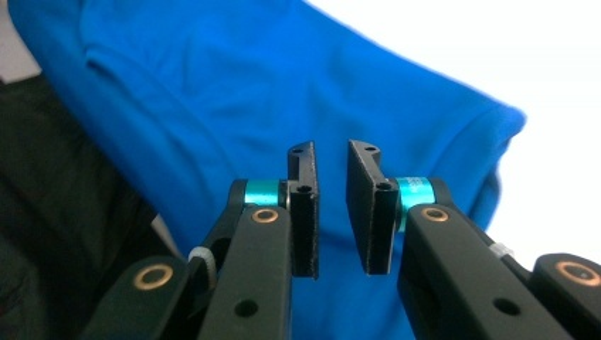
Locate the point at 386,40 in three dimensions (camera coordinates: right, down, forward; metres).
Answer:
(0.067, -0.101, 0.239)

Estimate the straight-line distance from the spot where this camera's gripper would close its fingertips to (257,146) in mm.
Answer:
94

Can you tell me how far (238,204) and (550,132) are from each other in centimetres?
21.9

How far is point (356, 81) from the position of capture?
0.22m

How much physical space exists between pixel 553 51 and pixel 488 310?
300 mm

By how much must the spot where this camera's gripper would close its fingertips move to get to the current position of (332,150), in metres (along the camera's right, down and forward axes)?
(0.012, -0.019, 0.087)

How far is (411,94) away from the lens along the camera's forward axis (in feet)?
0.70

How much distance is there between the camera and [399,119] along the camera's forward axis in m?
0.21

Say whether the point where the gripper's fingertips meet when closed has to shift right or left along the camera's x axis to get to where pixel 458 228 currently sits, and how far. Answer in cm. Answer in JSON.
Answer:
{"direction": "right", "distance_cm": 2.5}

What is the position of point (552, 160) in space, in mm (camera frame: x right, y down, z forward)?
(155, -5, 188)

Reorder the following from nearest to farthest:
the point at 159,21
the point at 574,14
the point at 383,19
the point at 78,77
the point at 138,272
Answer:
1. the point at 138,272
2. the point at 78,77
3. the point at 159,21
4. the point at 383,19
5. the point at 574,14

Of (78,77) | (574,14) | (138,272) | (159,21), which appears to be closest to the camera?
(138,272)

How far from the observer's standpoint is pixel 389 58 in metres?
0.22

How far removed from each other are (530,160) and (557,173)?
1.6 cm

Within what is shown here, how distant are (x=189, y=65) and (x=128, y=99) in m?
0.05

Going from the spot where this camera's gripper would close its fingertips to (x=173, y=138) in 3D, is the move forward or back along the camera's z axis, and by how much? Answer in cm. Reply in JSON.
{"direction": "forward", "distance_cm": 7.0}

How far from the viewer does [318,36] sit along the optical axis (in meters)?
0.23

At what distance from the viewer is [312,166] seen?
0.10m

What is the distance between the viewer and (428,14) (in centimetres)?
26.5

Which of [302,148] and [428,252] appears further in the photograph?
[302,148]

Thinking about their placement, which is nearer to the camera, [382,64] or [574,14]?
[382,64]

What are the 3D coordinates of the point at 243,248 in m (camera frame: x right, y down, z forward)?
(-0.011, 0.015, 0.060)

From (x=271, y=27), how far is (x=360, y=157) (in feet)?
0.59

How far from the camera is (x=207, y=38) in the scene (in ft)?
0.73

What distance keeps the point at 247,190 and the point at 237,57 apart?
16.0cm

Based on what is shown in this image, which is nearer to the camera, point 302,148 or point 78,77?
point 302,148

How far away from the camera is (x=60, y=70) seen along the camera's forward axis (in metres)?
0.20
